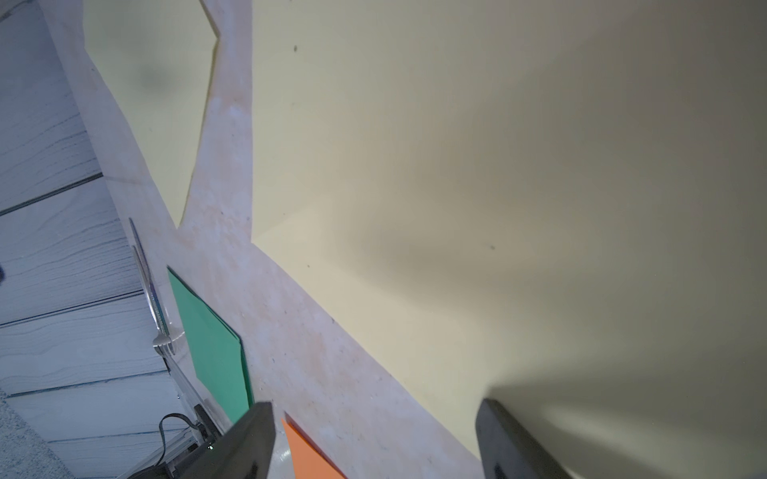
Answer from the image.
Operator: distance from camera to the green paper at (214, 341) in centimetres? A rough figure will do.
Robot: 29 cm
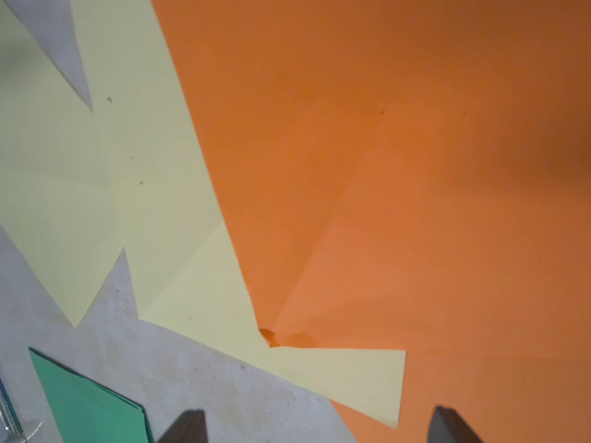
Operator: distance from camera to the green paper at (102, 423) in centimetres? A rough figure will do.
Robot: 37 cm
